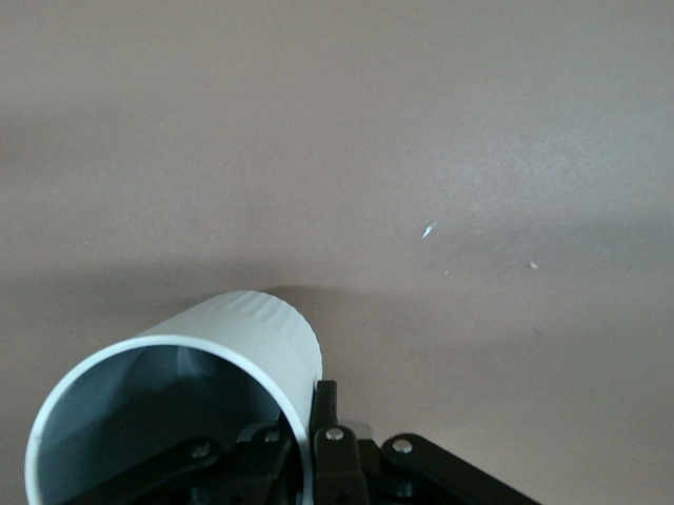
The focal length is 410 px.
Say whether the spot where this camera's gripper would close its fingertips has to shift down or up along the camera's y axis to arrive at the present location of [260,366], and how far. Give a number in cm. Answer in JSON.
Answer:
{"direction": "up", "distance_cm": 2.6}

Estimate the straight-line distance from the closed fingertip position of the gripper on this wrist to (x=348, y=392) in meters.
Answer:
0.069

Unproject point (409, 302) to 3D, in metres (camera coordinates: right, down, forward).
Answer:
(0.039, 0.027, 0.229)

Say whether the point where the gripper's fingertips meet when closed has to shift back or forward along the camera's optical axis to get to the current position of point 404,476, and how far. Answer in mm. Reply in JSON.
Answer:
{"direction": "back", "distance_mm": 62}

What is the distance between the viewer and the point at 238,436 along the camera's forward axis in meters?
0.201

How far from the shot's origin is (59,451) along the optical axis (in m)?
0.129

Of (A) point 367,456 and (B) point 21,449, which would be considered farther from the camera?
(B) point 21,449

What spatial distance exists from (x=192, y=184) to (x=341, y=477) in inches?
7.05

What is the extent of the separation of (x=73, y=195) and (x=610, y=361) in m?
0.317

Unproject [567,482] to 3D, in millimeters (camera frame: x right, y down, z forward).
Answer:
(132, 133, 234)

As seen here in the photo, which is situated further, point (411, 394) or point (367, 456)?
point (411, 394)

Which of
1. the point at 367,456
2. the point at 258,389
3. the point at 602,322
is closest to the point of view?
the point at 367,456

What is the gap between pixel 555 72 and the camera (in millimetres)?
218

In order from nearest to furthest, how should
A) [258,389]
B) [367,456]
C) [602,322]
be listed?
[367,456] → [258,389] → [602,322]

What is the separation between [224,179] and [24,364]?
0.521 ft

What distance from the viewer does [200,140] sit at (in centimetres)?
22.2

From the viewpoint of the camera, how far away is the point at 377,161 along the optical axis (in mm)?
224

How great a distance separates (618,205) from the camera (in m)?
0.223

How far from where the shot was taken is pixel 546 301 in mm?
227

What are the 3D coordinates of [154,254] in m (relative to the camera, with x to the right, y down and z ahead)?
(-0.104, 0.000, 0.227)

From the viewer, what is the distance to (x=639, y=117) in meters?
0.219

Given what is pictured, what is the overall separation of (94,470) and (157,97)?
0.593 ft

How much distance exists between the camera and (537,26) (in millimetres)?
216

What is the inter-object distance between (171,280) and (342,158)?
117mm

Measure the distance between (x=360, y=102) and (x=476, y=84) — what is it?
0.063 m

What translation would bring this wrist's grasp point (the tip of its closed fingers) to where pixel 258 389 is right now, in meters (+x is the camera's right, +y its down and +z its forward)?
(-0.030, 0.009, 0.042)

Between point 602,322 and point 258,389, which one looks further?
point 602,322
